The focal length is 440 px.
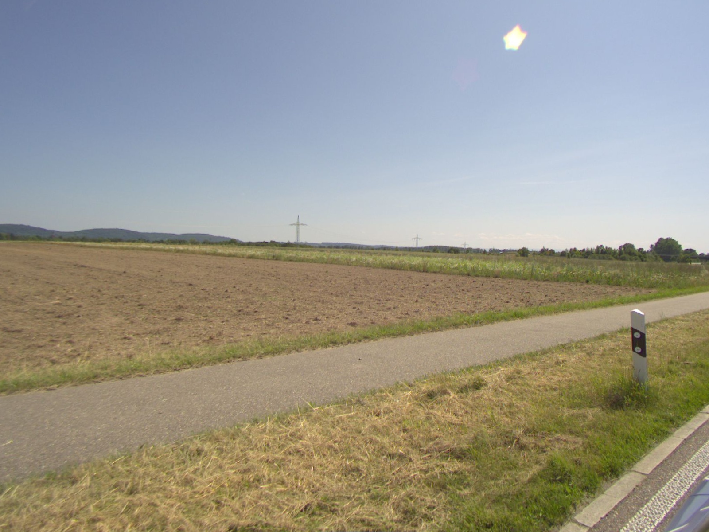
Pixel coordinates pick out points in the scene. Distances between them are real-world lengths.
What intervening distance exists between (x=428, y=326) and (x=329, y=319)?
3386mm

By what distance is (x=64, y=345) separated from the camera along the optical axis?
355 inches

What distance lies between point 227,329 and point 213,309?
3.24 meters

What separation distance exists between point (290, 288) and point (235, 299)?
4892 mm

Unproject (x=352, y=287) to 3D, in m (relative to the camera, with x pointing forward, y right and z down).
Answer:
(23.76, -0.11, 1.08)

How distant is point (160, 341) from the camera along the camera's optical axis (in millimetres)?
9688

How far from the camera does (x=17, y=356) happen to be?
26.2 ft

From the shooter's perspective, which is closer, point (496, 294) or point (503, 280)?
point (496, 294)

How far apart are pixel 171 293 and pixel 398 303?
9.40 meters

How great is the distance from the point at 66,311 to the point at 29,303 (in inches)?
123

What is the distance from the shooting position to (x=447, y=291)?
72.6ft

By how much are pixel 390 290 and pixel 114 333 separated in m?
13.7

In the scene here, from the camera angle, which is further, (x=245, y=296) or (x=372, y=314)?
(x=245, y=296)

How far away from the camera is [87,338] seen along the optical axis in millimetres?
9674

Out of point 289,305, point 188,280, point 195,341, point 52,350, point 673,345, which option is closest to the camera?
point 673,345

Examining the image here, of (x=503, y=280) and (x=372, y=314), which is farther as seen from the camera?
(x=503, y=280)

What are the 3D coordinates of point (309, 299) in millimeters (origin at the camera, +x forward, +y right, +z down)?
(17443, -1777, 1271)

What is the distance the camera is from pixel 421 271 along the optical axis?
1691 inches

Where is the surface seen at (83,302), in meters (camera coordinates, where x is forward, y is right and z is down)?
(15.50, -9.40, 1.20)

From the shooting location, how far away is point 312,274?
33.9 m

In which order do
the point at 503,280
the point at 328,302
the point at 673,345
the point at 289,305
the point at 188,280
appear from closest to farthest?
1. the point at 673,345
2. the point at 289,305
3. the point at 328,302
4. the point at 188,280
5. the point at 503,280

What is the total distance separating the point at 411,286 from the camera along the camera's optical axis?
24.8 meters

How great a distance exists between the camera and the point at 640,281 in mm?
32129
